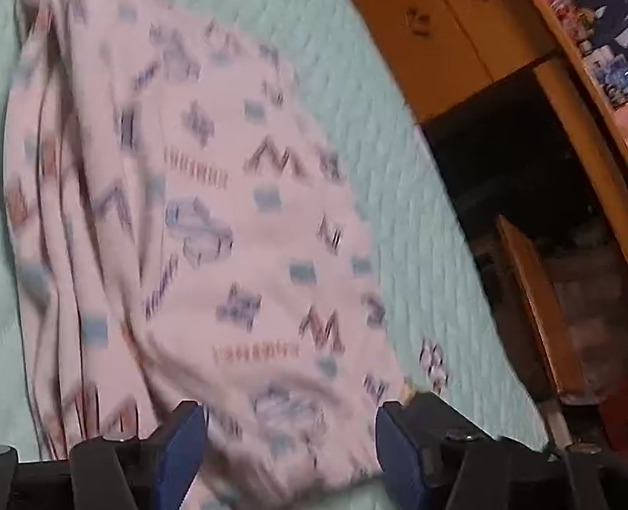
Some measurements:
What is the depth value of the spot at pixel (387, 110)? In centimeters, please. Estimated at 44.2 cm.
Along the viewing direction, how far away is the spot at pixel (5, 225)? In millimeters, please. Depth: 153 mm.
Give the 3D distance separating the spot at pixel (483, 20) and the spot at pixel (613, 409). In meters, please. It comes to 0.906 m.
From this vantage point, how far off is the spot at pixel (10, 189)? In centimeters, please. About 16.0 cm.
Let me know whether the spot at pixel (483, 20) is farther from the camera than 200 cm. No.
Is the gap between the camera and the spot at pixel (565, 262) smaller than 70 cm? No.
